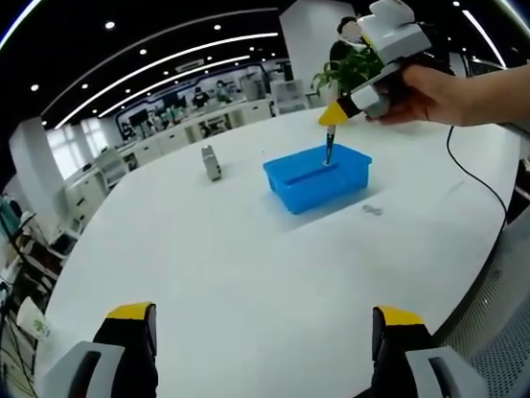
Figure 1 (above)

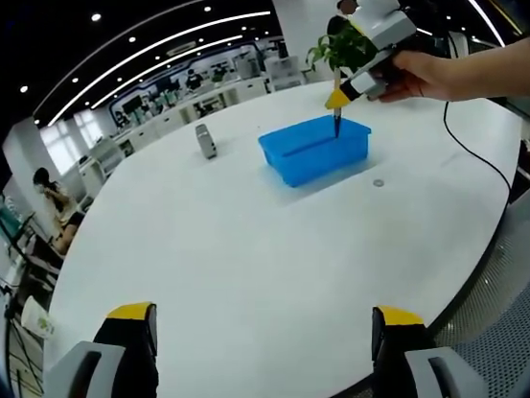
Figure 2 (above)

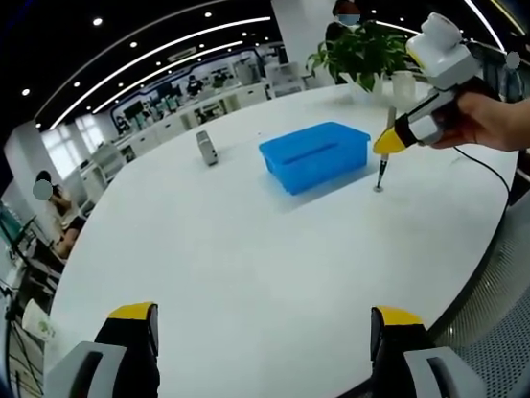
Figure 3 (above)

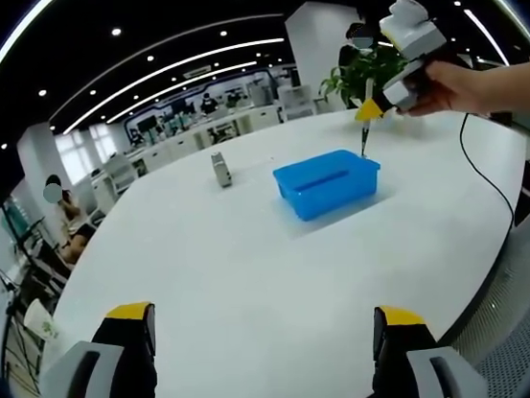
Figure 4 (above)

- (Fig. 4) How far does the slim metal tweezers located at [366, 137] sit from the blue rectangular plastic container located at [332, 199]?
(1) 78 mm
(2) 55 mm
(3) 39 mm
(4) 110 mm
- 4
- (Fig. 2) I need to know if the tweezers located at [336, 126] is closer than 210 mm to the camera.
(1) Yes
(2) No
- 2
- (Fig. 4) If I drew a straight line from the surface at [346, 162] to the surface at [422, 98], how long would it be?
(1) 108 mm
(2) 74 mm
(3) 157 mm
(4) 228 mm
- 4
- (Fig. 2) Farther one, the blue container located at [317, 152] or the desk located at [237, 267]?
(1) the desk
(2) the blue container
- 2
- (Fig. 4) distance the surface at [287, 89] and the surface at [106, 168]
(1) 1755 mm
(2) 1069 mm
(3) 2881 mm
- 3
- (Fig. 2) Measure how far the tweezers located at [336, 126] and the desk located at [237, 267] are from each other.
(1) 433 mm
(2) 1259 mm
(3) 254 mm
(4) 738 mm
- 3
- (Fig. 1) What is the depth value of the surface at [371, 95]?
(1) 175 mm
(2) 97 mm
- 1
